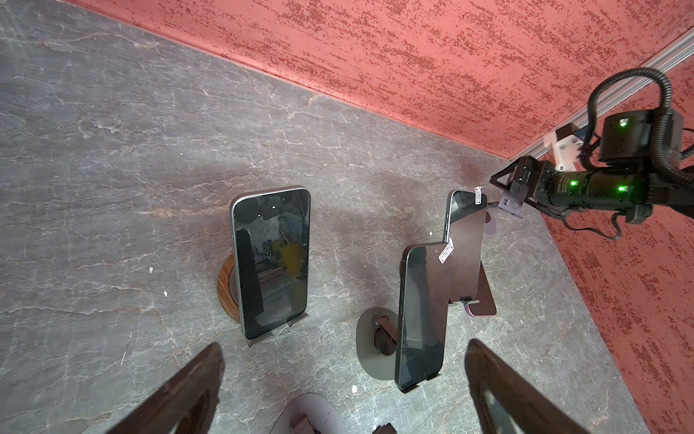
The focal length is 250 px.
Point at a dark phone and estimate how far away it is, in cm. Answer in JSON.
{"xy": [271, 214], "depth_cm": 20.8}
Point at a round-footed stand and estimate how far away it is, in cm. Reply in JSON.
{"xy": [374, 342], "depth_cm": 32.6}
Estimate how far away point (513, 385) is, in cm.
7.1
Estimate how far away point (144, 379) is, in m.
0.221
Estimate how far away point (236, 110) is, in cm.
40.4
